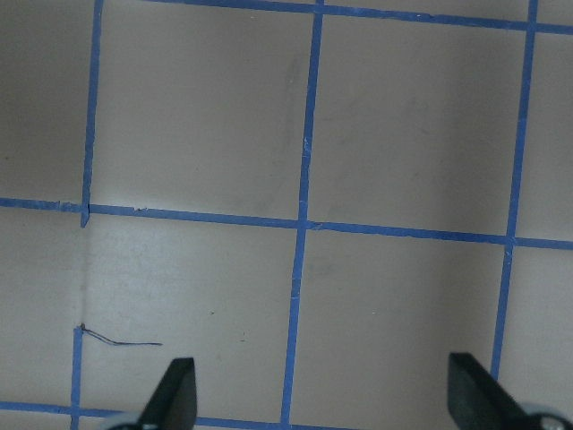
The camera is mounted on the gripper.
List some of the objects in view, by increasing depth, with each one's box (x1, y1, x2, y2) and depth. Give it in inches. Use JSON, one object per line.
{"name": "blue tape", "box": [0, 198, 81, 213], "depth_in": 18.6}
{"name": "blue tape", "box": [515, 237, 573, 250], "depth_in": 18.7}
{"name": "blue tape", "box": [70, 327, 83, 430], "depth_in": 19.1}
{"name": "blue tape", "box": [0, 401, 71, 415], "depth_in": 19.2}
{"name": "blue tape", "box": [79, 408, 123, 418], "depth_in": 19.2}

